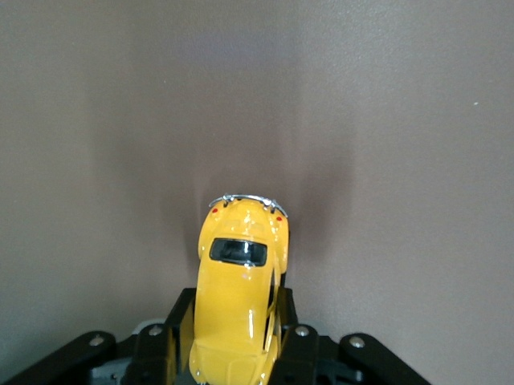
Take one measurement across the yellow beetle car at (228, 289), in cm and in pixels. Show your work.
Physical size ≈ 3.8 cm
Opposite edges: (196, 287), (276, 293)
Size in pixels = √((276 - 196)² + (293 - 287)²) = 80 px
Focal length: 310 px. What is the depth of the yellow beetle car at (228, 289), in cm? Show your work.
Depth = focal length × physical size / size in pixels = 310 × 3.8 / 80 = 14.7 cm
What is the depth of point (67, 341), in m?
0.197
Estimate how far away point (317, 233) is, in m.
0.169
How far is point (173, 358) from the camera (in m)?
0.117
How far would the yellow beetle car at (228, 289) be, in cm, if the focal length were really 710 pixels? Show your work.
Depth = focal length × physical size / size in pixels = 710 × 3.8 / 80 = 33.7 cm
